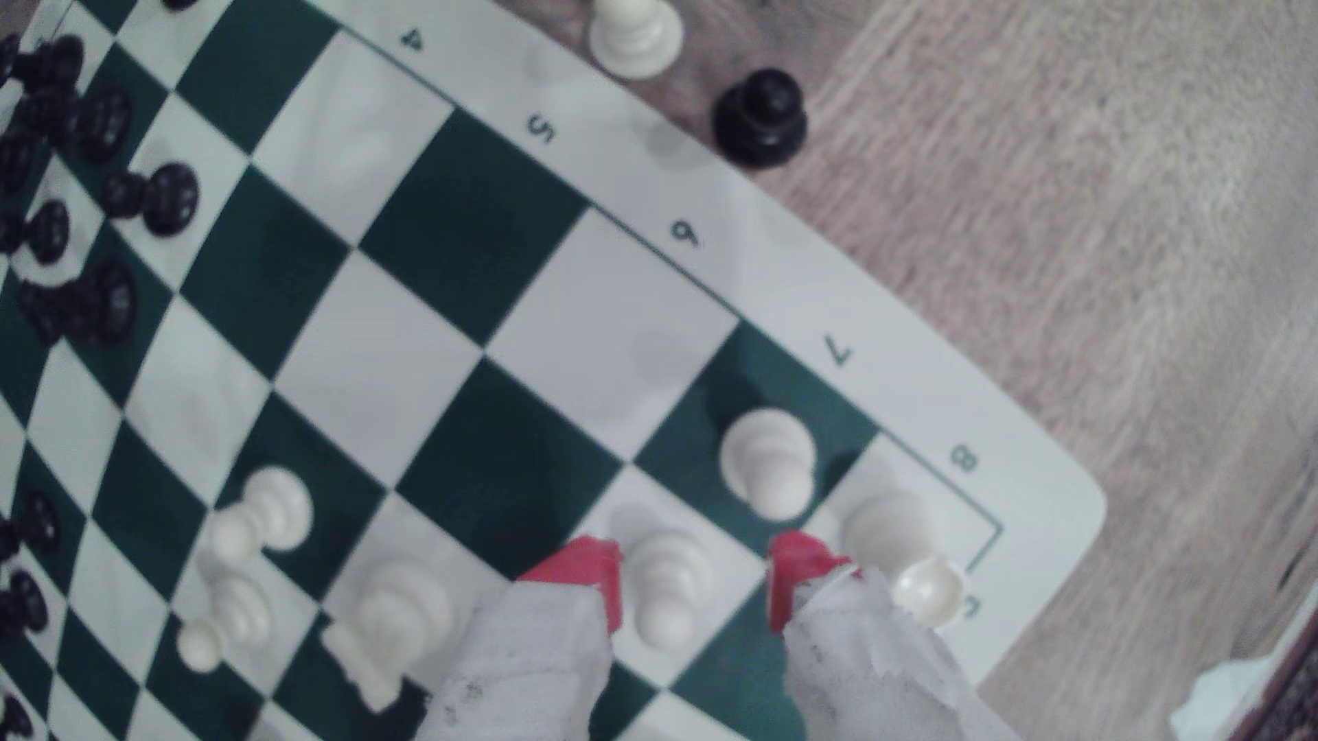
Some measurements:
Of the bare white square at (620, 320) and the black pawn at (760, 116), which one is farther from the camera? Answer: The bare white square
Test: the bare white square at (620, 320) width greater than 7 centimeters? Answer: No
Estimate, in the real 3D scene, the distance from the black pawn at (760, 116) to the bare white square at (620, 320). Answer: 0.051 meters
